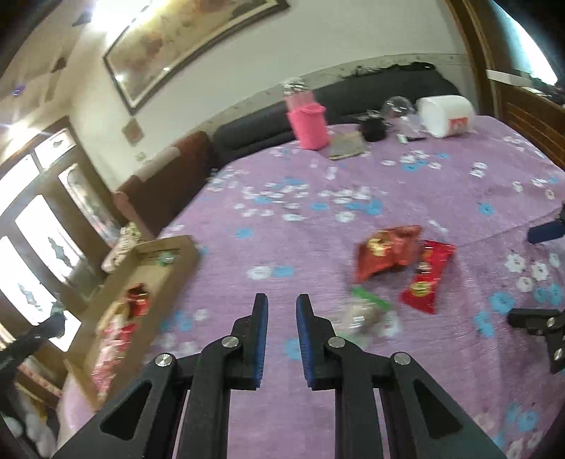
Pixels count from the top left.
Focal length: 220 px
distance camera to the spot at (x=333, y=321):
0.17 m
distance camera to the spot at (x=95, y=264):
2.18 m
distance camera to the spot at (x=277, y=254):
0.26 m
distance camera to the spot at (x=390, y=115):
0.37 m
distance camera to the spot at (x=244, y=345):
0.08 m
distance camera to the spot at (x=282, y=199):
0.36 m
